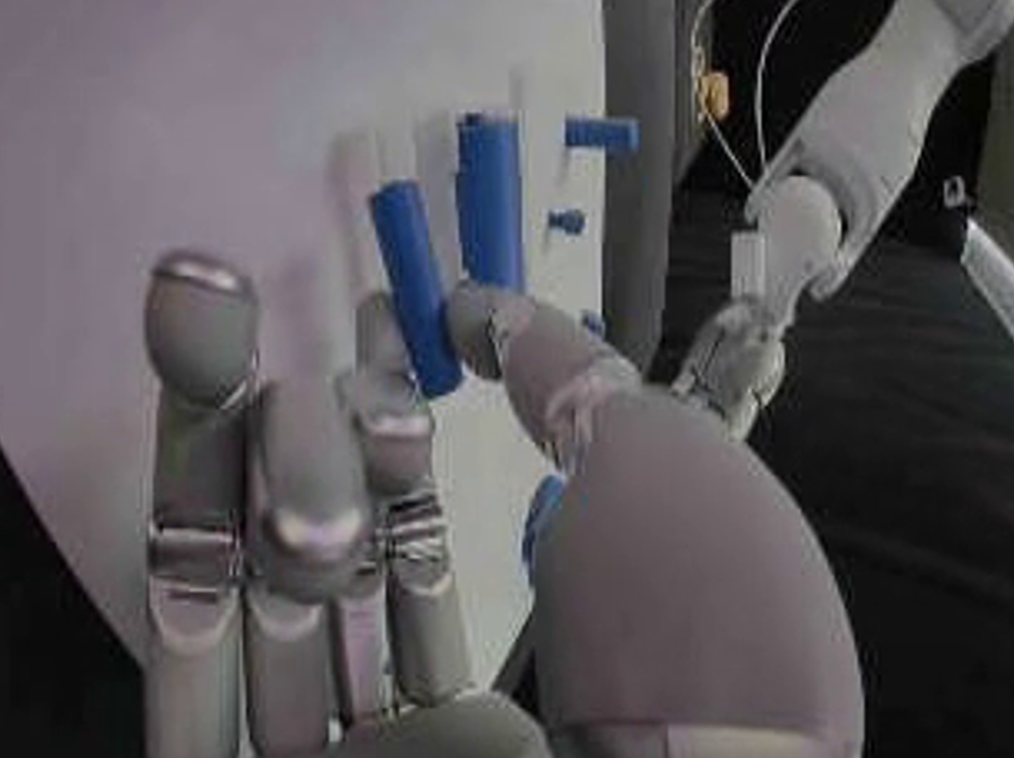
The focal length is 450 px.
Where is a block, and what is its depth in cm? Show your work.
Pixel: (487, 194)
Endpoints: (456, 202), (520, 200)
Size in the image = √((520 − 456)² + (202 − 200)²) = 64 px
Actual size ≈ 2.3 cm
Distance = focal length × actual size / size in the image = 450 × 2.3 / 64 = 16.2 cm
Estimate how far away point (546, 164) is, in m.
0.232
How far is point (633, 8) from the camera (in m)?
0.327
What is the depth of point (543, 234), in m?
0.246
